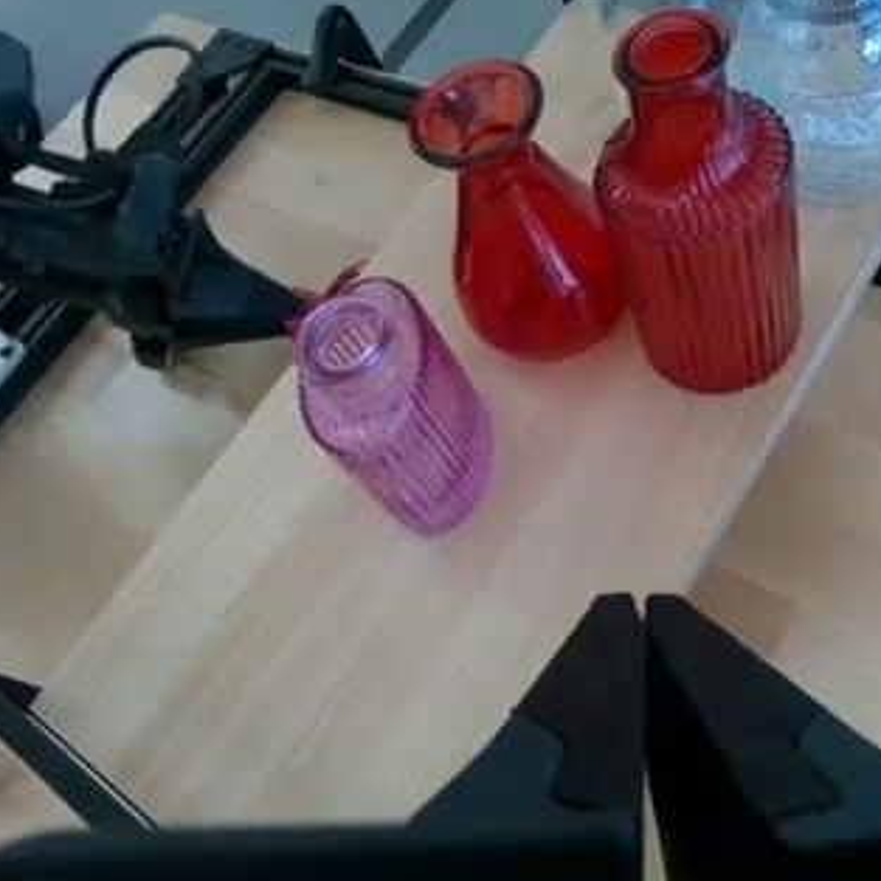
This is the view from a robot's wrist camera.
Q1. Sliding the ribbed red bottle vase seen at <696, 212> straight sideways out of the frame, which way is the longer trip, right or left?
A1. Left.

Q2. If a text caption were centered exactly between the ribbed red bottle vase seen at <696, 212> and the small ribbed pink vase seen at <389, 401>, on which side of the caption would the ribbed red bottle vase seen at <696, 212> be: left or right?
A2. Right.

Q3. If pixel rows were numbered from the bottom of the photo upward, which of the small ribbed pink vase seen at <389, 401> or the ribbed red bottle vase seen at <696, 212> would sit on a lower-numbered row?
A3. The small ribbed pink vase.

